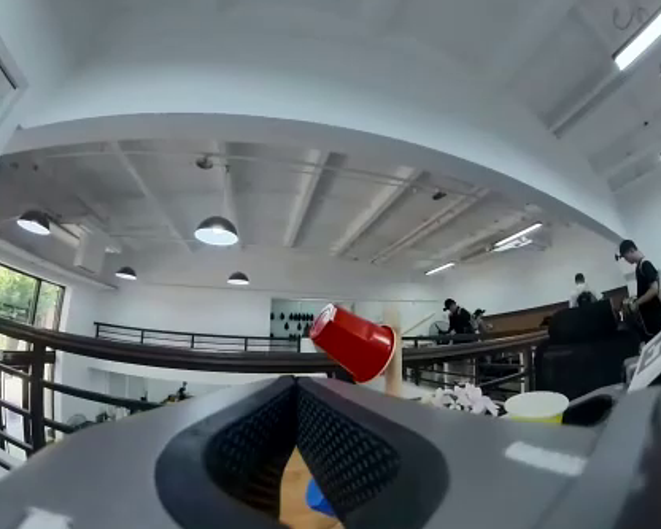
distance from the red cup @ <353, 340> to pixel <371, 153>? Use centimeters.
142 centimeters.

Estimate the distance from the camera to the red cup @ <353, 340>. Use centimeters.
25 centimeters.

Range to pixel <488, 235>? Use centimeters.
566 centimeters.

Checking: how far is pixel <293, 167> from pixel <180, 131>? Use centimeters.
271 centimeters.

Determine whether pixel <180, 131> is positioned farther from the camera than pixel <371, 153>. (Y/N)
N.

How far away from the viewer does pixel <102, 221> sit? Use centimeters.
376 centimeters.

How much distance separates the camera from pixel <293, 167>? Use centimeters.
364 centimeters.

